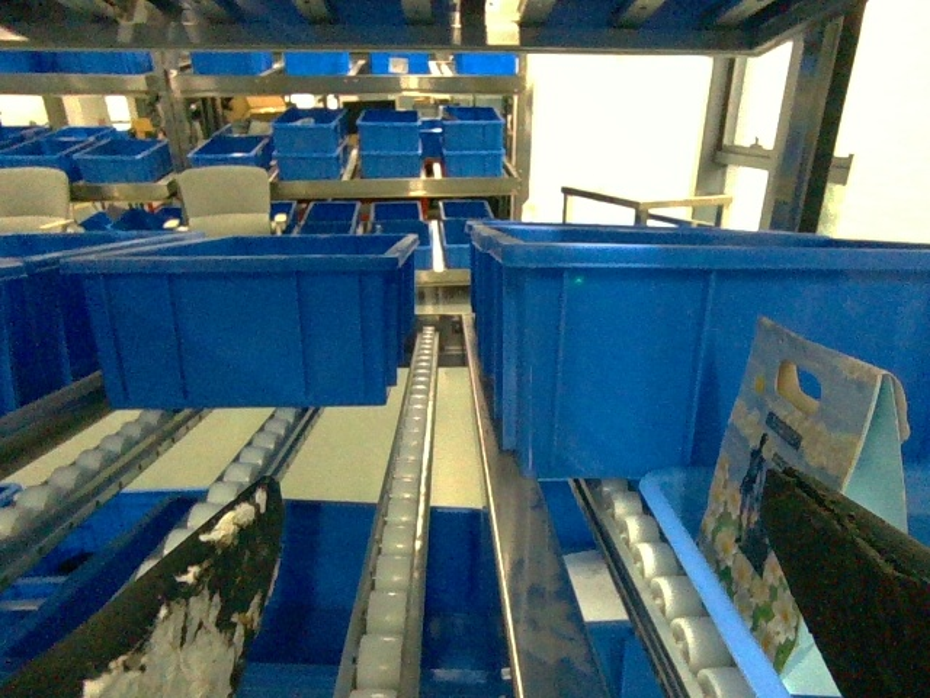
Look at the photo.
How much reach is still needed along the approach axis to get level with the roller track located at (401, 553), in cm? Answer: 20.0 centimetres
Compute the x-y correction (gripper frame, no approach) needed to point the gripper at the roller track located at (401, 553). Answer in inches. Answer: 2.3 inches left, 9.5 inches down
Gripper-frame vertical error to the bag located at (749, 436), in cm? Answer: 12.8 centimetres down
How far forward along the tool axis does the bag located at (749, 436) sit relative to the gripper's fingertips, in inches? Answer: 7.1 inches
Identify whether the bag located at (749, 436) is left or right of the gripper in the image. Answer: right
